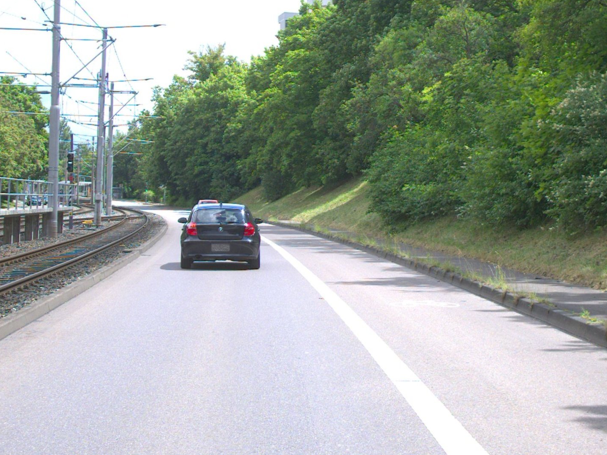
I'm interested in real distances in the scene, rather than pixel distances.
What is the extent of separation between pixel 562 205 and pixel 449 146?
10.4 meters

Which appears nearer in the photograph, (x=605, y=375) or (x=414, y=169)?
(x=605, y=375)

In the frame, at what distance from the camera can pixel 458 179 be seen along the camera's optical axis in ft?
140

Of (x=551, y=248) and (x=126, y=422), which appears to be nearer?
(x=126, y=422)

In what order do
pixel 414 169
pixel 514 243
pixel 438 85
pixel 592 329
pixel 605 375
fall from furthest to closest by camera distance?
pixel 414 169, pixel 438 85, pixel 514 243, pixel 592 329, pixel 605 375

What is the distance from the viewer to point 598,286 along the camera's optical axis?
22773mm

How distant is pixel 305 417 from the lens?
1028 cm

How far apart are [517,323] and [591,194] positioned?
9.43m

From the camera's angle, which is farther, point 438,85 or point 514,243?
point 438,85

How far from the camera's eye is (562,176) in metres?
29.3

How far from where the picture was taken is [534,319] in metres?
18.9

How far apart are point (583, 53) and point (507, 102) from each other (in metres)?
2.86

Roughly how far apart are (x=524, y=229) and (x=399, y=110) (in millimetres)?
19464

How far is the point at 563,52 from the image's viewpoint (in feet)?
107

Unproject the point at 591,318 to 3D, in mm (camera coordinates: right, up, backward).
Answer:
(3303, -1041, -16774)

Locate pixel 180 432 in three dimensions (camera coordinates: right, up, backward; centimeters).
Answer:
(-81, -133, -956)

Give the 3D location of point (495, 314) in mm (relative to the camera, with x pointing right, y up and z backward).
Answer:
(2589, -1159, -19674)

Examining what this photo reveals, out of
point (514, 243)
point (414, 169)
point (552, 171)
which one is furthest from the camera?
point (414, 169)

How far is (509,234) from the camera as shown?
3439 cm

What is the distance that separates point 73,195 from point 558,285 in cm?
3396

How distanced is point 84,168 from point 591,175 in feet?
128

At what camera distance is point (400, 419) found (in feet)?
33.8

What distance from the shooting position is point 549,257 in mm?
27609
